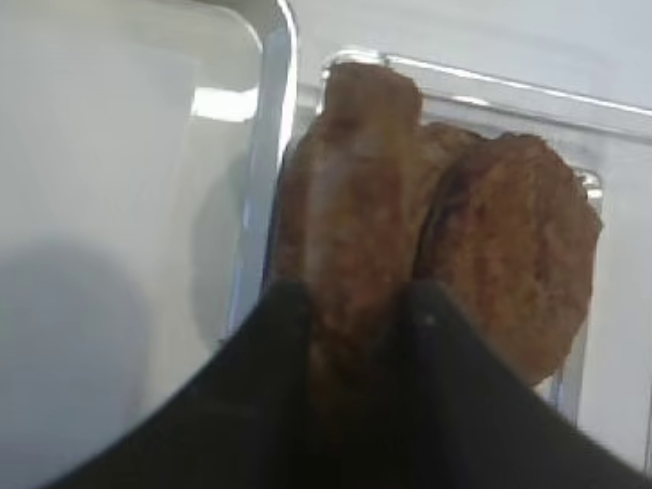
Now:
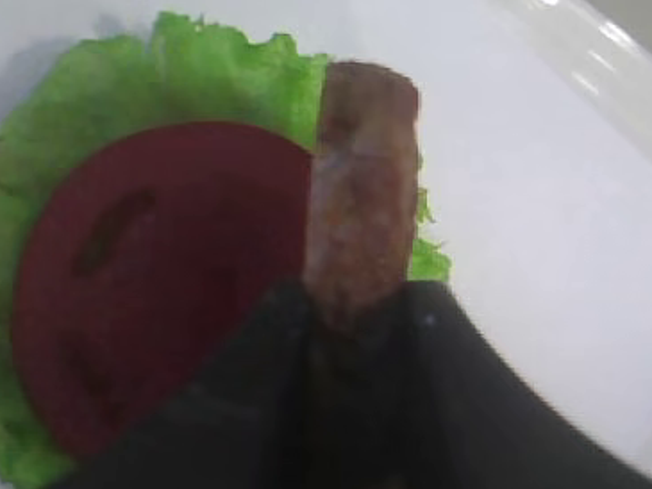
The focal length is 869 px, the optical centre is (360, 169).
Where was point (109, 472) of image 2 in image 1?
on the gripper
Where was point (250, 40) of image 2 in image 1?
out of view
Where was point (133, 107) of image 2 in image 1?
out of view
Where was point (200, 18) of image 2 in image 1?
out of view
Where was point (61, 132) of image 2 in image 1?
out of view
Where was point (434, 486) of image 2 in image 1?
on the gripper
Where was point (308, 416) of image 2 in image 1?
on the gripper
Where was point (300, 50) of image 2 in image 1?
out of view
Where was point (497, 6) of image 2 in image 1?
out of view
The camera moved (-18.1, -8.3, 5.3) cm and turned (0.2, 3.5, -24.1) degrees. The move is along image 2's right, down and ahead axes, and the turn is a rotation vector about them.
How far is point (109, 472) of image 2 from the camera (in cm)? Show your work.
Match in image 1: it moves with the camera, so can't triangulate
Depth ≈ 7.0 cm
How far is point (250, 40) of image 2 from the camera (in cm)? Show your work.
Match in image 1: out of view, so can't triangulate
Depth ≈ 21.9 cm
